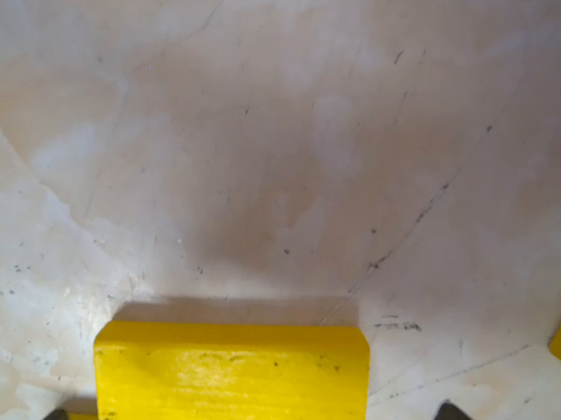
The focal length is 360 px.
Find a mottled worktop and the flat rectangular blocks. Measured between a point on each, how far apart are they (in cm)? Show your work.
Mottled worktop: at (116, 133), depth ≈ 12.3 cm
Flat rectangular blocks: at (231, 377), depth ≈ 12.0 cm
Gap across the image ≈ 8.5 cm
Depth gap = 12.3 - 12.0 = 0.3 cm
Distance = sqrt(gap across the image^2 + depth gap^2) = sqrt(8.5^2 + 0.3^2) = 8.5 cm
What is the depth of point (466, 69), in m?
0.117
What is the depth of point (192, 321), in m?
0.133
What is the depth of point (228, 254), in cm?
12.9
